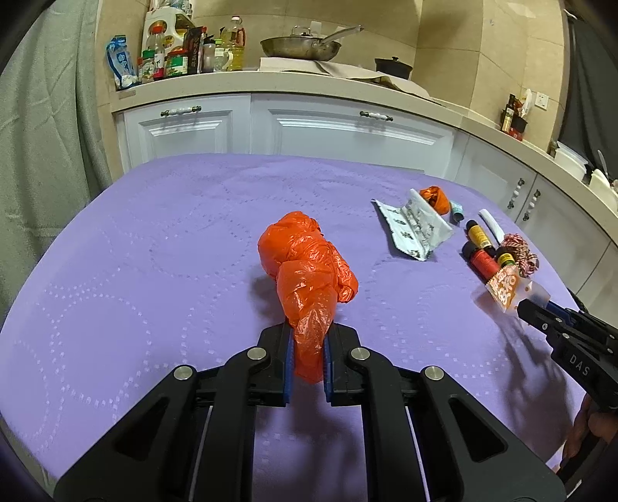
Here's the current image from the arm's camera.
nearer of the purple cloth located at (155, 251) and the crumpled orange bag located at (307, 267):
The crumpled orange bag.
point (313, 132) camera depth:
679 mm.
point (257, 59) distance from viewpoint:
743 mm.
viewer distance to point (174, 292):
166 mm.
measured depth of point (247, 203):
281 mm.
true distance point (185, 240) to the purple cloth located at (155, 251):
34 mm.
